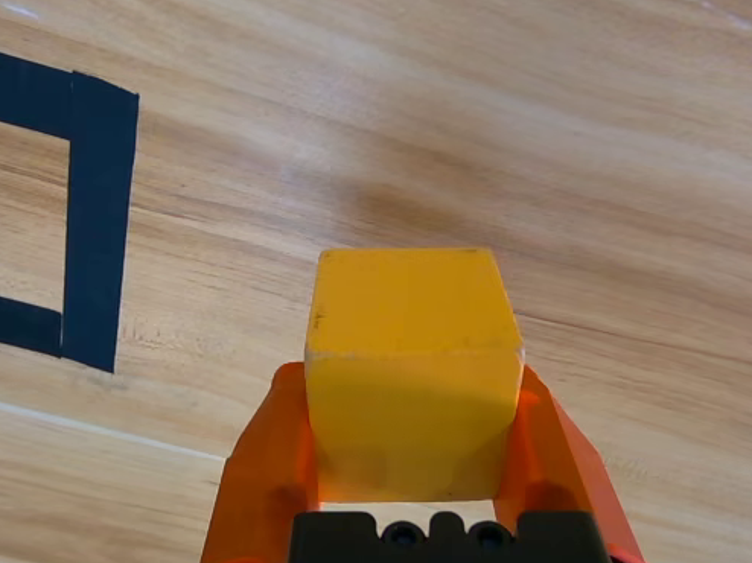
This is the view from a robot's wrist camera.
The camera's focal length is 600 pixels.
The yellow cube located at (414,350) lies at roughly 10.8 cm from the camera.
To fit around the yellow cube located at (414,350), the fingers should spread 4.0 cm.
